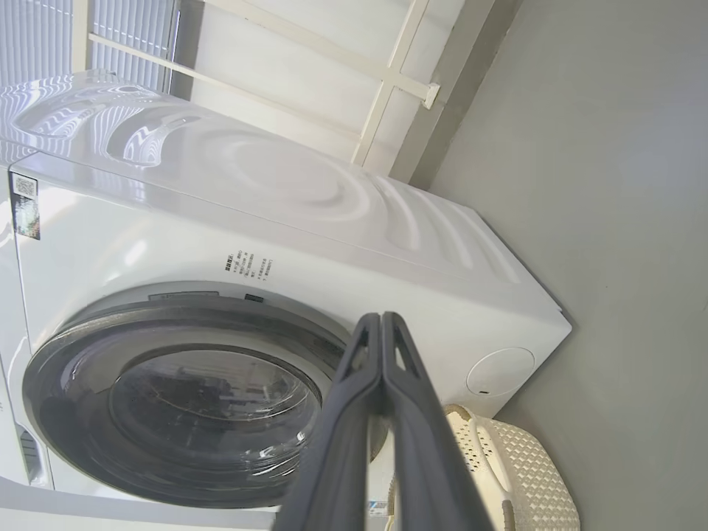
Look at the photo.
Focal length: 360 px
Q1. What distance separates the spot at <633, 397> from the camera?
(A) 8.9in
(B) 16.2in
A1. (B) 16.2in

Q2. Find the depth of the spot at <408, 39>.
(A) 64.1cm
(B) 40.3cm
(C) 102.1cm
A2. (C) 102.1cm

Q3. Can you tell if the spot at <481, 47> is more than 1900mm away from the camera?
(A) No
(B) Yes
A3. (A) No

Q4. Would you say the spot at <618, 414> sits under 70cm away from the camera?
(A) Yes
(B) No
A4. (A) Yes

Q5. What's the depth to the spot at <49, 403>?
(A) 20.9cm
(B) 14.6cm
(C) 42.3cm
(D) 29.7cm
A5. (C) 42.3cm

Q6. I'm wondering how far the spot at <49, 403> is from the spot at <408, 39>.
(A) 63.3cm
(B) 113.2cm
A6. (B) 113.2cm

